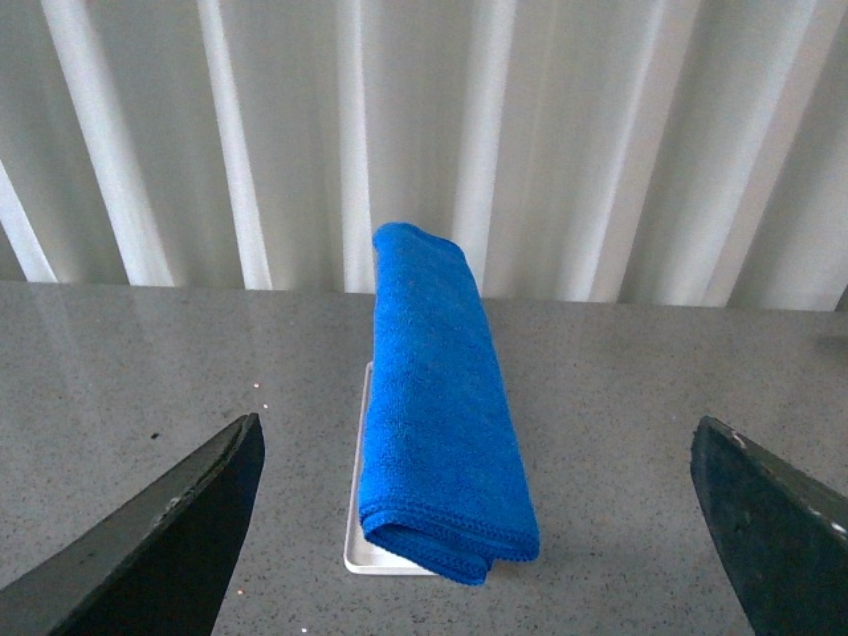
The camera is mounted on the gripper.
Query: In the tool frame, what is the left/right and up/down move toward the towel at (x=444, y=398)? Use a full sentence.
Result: The gripper should go 5 millimetres to the right and 145 millimetres down.
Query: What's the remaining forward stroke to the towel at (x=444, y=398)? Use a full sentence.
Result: Along the tool axis, the towel at (x=444, y=398) sits beyond the tool tip by 199 millimetres.
